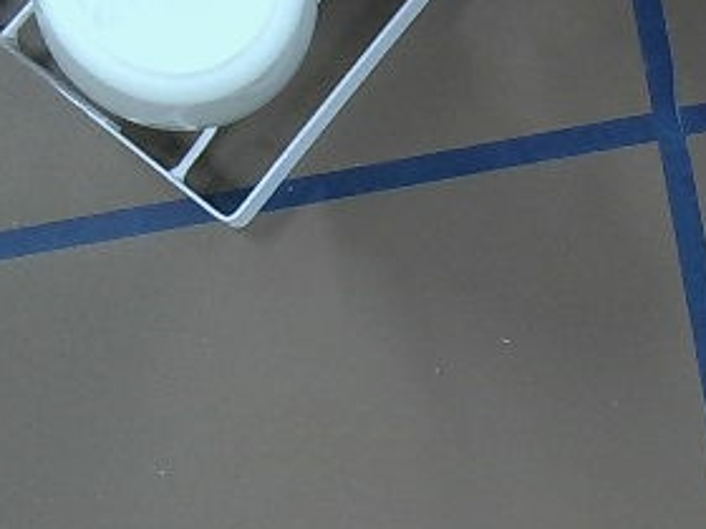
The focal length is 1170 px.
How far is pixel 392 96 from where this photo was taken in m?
0.420

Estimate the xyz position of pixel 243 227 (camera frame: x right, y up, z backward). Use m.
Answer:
(-0.038, 0.012, -0.421)

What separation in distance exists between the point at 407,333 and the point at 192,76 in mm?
165

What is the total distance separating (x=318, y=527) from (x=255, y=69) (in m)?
0.191

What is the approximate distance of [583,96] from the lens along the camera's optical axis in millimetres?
410

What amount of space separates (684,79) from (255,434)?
0.193 metres

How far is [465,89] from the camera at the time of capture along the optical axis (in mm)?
417

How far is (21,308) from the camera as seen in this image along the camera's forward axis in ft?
1.407

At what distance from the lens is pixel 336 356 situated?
0.410 meters

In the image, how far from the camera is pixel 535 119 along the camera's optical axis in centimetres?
41.2

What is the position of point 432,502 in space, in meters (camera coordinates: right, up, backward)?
(0.027, -0.082, -0.399)

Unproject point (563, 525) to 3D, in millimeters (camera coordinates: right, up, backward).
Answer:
(72, -89, -391)

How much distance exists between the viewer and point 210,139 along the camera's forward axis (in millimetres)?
426

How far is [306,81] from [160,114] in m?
0.153

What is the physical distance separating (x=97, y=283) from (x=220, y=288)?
4.4 centimetres

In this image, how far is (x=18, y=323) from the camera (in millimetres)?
428

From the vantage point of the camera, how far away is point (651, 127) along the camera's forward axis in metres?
0.405

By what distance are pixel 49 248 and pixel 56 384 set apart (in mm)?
49
